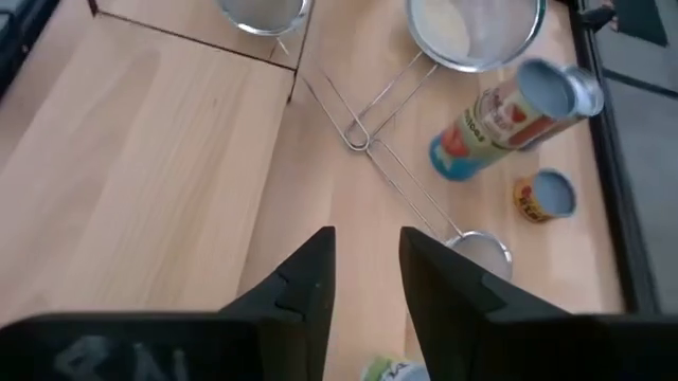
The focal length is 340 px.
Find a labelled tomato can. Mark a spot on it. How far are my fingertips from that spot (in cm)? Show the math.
Where the fingertips would meet: pixel (371, 249), depth ≈ 10.9 cm
Labelled tomato can: pixel (545, 196), depth ≈ 41.9 cm
Ahead = object depth − fingertip depth = 41.9 − 10.9 = 31.0 cm
Right of the fingertips ≈ 24.3 cm
Down from the fingertips ≈ -1.2 cm
Total distance = √(ahead² + right² + down²) = √(31.0² + 24.3² + (-1.2)²) = 39.4 cm
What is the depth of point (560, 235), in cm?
44.0
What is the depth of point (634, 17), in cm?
256.5
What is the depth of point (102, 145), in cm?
28.8
